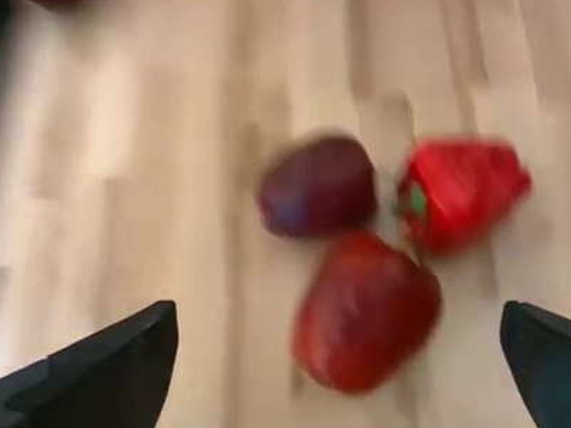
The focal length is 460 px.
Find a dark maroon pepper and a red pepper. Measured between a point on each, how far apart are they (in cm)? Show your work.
Dark maroon pepper: pixel (317, 188), depth ≈ 26.3 cm
Red pepper: pixel (464, 184), depth ≈ 24.7 cm
Offset across the image ≈ 7.9 cm
Depth offset = 26.3 - 24.7 = 1.6 cm
Straight-line distance = sqrt(offset across the image^2 + depth offset^2) = sqrt(7.9^2 + 1.6^2) = 8.1 cm
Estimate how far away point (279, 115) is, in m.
0.35
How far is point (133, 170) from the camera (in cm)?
35.9
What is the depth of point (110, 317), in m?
0.32
